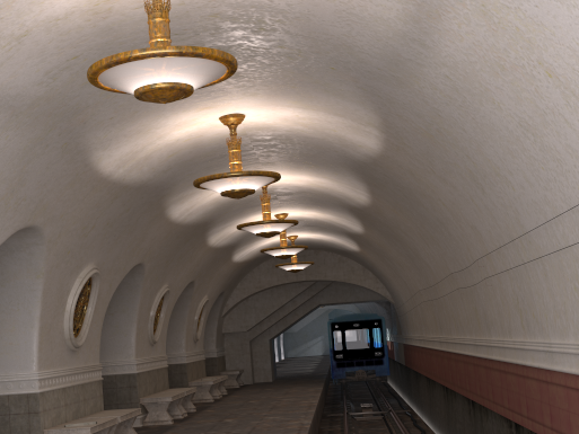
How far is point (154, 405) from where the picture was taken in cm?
1801

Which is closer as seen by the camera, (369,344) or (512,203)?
(512,203)

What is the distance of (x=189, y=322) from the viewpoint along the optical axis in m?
24.3

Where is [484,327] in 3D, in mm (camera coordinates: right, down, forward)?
(2490, 1430, 13175)

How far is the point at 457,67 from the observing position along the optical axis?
729 cm

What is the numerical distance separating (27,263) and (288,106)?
3.60 m

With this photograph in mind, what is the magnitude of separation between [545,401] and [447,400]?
1045cm

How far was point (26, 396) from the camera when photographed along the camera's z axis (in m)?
12.0

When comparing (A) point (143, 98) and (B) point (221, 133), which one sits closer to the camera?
(A) point (143, 98)

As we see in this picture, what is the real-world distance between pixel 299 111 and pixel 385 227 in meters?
7.31

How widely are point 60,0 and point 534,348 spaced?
5.61m

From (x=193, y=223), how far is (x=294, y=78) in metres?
8.44

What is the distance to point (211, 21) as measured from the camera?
8.12 metres

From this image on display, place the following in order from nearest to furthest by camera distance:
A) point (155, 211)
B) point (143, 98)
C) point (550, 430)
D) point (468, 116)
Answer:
point (143, 98) < point (468, 116) < point (550, 430) < point (155, 211)

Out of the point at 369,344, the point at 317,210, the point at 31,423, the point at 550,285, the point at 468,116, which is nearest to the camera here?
the point at 468,116

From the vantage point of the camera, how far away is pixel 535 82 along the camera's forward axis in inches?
250

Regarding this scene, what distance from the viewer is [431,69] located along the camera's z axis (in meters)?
7.75

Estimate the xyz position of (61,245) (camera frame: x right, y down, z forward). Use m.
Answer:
(-2.78, 0.34, 12.02)

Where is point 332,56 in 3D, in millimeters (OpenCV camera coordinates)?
(355, -1363, 8731)

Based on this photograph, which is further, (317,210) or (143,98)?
(317,210)

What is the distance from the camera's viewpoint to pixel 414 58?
7.73 metres

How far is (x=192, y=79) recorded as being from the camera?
6.55 meters

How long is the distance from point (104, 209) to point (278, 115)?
272 cm
